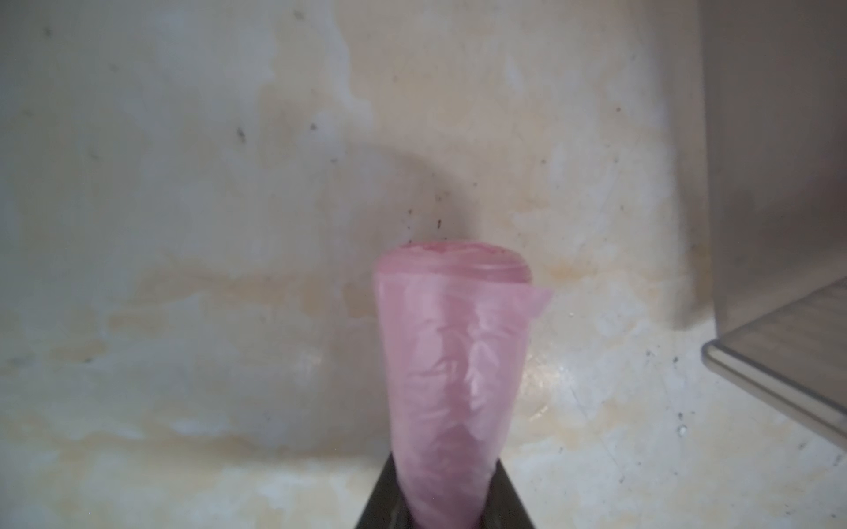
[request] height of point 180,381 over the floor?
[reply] Its height is 0.0 inches.
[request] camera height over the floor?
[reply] It's 3.4 inches up.
